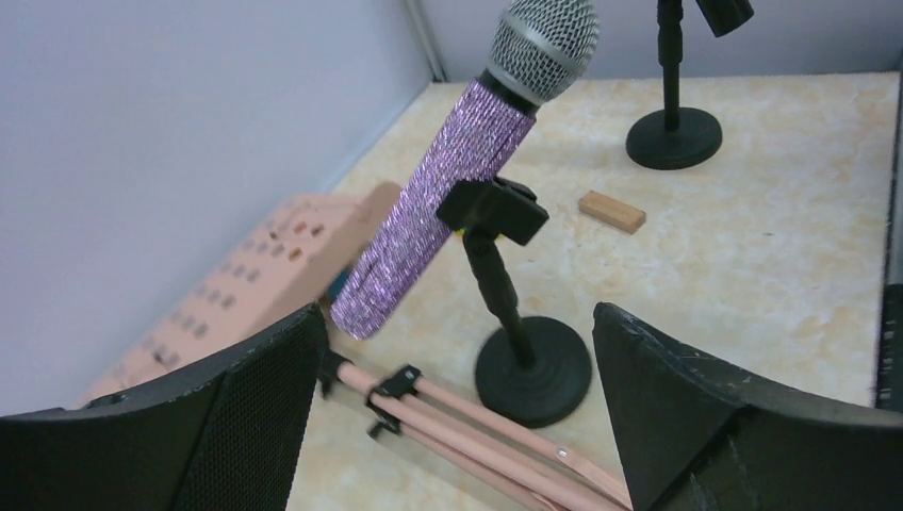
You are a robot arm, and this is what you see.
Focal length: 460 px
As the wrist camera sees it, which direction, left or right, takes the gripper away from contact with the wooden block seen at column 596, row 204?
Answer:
Left.
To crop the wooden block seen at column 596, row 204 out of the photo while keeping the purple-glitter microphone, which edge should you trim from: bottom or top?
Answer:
Bottom.
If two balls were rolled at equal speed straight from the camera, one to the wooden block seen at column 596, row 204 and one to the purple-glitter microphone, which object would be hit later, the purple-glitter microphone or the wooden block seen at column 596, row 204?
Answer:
The wooden block.
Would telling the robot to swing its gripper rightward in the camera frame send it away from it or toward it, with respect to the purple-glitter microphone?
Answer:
Toward it.
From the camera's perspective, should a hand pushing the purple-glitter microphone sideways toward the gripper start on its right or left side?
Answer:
Right.
